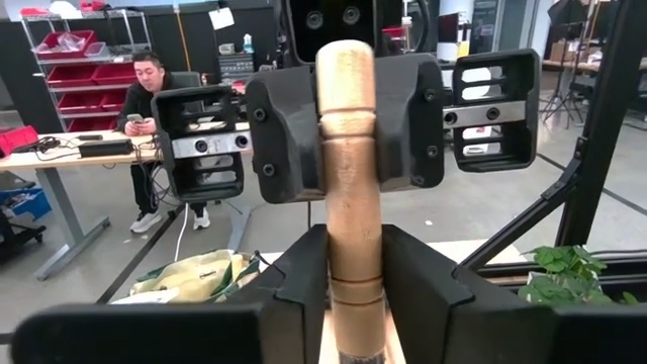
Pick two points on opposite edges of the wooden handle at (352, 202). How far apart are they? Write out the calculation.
Actual size ≈ 1.5 cm
Edges: (327, 204), (379, 201)
Size in the image = √((379 - 327)² + (204 - 201)²) = 52 px
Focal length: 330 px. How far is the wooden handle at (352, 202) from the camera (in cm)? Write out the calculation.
Distance from the camera = focal length × actual size / size in the image = 330 × 1.5 / 52 = 9.5 cm
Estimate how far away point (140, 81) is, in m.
2.361
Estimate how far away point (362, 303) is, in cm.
9.6
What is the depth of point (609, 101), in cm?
46.3
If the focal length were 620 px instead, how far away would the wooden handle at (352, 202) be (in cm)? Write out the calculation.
Distance from the camera = focal length × actual size / size in the image = 620 × 1.5 / 52 = 17.9 cm
